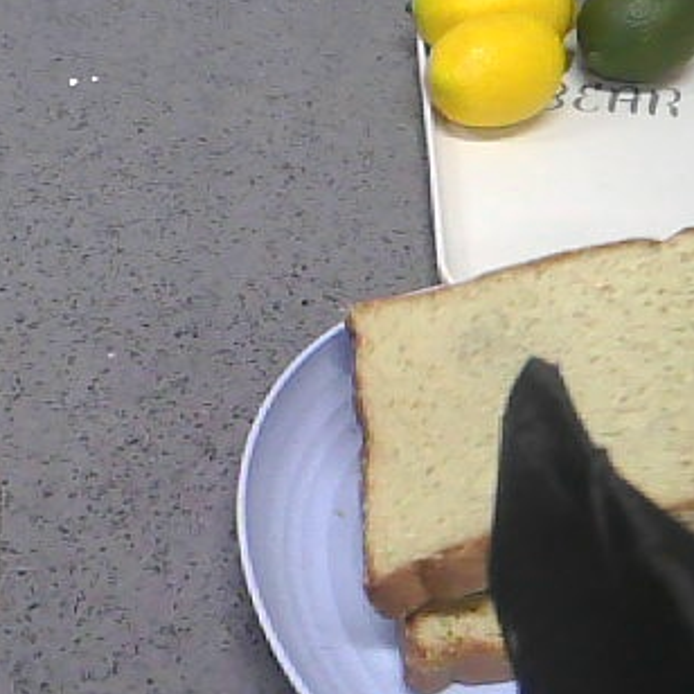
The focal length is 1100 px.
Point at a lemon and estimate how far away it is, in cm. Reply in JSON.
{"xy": [494, 68], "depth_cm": 53.7}
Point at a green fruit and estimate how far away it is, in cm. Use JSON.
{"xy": [650, 16], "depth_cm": 57.2}
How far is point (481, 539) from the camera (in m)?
0.31
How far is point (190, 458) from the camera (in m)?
0.40
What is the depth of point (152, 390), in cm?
42.5
